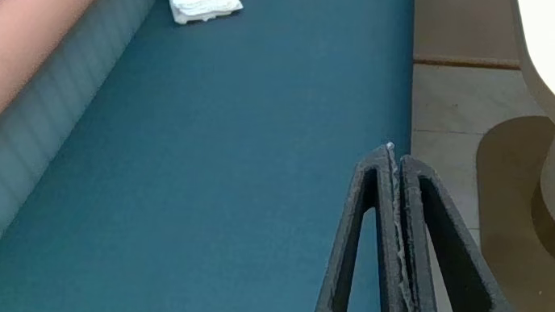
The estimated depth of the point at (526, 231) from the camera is 1161 millimetres.
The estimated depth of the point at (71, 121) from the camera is 893 millimetres.
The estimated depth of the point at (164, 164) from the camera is 805 millimetres.
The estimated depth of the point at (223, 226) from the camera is 706 millimetres.
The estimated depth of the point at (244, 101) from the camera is 889 millimetres.
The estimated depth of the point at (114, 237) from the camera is 720 millimetres.
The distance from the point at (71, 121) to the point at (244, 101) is 277 millimetres.
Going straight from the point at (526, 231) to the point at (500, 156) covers 246 millimetres.
